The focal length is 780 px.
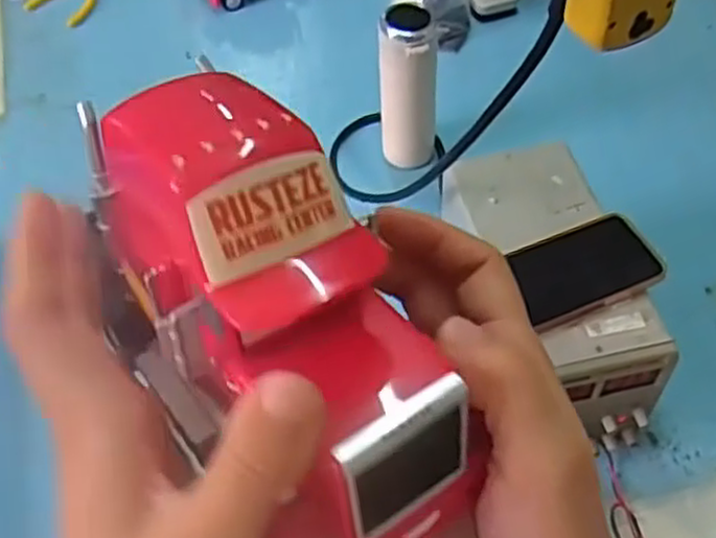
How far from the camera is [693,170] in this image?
1.019 meters

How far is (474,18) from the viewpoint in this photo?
1.145 meters

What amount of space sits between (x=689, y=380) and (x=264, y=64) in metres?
0.713

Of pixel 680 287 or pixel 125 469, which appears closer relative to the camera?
pixel 125 469

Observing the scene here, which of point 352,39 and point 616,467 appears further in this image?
point 352,39

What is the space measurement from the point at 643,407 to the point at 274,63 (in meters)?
0.719

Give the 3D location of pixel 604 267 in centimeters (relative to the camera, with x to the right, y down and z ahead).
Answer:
(21.6, -0.1, 68.3)

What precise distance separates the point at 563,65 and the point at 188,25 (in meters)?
0.557

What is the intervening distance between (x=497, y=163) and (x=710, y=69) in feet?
1.602

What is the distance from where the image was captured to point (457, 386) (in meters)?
0.197

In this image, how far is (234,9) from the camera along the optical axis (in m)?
1.195

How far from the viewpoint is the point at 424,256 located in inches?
10.18

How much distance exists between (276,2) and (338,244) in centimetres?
109.0

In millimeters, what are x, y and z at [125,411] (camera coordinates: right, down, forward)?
(-60, 37, 206)

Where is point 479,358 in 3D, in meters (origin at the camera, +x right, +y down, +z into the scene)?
(0.033, 0.024, 0.210)

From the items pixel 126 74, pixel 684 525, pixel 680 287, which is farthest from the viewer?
pixel 126 74

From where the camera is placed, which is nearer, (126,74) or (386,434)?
(386,434)

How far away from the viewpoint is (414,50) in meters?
0.833

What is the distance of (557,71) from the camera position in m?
1.111

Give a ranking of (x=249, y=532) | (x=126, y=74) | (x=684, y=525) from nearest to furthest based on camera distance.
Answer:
1. (x=249, y=532)
2. (x=684, y=525)
3. (x=126, y=74)

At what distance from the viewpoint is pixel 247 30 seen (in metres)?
1.177

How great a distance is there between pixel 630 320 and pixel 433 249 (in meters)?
0.438

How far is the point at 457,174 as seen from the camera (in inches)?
29.72
